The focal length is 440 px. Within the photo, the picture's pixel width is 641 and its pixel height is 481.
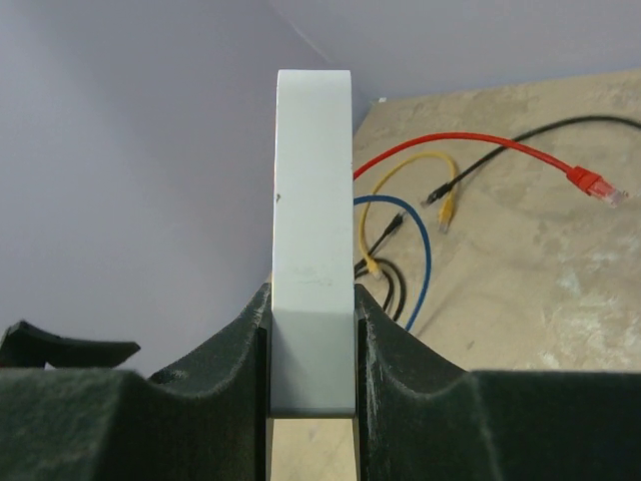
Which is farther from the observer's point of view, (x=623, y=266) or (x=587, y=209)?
(x=587, y=209)

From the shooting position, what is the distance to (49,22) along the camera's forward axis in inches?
25.44

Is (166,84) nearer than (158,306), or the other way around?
(166,84)

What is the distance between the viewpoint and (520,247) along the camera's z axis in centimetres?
44.3

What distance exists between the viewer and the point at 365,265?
620 millimetres

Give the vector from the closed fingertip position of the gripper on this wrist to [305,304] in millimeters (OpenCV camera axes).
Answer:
(-1, -11, -31)

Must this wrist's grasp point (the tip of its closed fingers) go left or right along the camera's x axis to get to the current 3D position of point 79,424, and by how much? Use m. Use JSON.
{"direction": "left", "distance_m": 0.018}

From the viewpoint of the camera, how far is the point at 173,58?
729mm

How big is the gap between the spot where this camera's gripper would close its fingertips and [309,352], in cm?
3.4

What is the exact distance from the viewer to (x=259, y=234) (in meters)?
0.855

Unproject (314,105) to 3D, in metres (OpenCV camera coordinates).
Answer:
(-0.002, -0.040, 0.131)

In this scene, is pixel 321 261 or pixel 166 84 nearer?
pixel 321 261

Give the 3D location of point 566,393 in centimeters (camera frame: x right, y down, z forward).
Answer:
(1.9, 1.2, 3.3)

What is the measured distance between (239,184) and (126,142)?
20.5cm

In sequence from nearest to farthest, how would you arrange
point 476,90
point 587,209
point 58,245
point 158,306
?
1. point 587,209
2. point 476,90
3. point 58,245
4. point 158,306

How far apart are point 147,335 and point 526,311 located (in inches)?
25.80

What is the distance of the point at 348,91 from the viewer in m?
0.132

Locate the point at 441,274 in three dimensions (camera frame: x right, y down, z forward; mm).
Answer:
(140, 39, 506)

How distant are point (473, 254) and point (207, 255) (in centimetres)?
50.8

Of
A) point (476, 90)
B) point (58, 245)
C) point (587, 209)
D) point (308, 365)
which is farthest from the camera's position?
point (58, 245)

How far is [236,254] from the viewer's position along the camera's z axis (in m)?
0.842

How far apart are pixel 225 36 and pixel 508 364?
0.683m

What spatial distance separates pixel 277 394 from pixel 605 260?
36.6 centimetres

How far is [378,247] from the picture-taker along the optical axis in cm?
62.3

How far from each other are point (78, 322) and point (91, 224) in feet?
0.563

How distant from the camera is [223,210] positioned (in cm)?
81.6

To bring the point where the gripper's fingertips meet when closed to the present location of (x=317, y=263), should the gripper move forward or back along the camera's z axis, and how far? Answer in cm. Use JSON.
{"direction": "back", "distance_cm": 2.8}
